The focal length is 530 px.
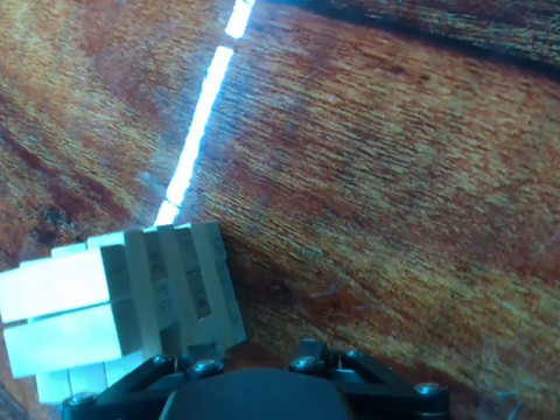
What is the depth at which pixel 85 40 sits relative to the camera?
376 millimetres

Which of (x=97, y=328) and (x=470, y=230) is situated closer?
(x=97, y=328)

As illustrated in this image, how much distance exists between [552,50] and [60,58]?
0.324 meters

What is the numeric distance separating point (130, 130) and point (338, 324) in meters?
0.192

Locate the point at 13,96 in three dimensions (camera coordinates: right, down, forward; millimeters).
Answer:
(-211, -90, 412)

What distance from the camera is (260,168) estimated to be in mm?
315

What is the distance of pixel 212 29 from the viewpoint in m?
0.326

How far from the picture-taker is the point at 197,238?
1.002 ft

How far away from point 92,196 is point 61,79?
92 millimetres

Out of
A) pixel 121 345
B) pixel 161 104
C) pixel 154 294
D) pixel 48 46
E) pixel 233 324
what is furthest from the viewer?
pixel 48 46

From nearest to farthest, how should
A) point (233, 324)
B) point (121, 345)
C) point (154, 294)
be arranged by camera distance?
point (121, 345)
point (154, 294)
point (233, 324)

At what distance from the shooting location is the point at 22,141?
1.339 feet

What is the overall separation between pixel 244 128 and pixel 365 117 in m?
0.076

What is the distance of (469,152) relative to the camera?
0.262m

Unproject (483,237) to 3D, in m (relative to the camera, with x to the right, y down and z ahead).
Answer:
(0.099, 0.013, 0.260)

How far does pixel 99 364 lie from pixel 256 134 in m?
0.153

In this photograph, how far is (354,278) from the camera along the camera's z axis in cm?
29.1

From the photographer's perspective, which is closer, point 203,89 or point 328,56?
point 328,56

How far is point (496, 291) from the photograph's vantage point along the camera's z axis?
0.848ft

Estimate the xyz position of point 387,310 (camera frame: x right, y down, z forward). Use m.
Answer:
(0.057, 0.054, 0.283)

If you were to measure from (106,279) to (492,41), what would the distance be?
213mm

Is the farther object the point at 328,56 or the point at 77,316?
the point at 328,56

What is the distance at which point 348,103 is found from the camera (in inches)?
11.37
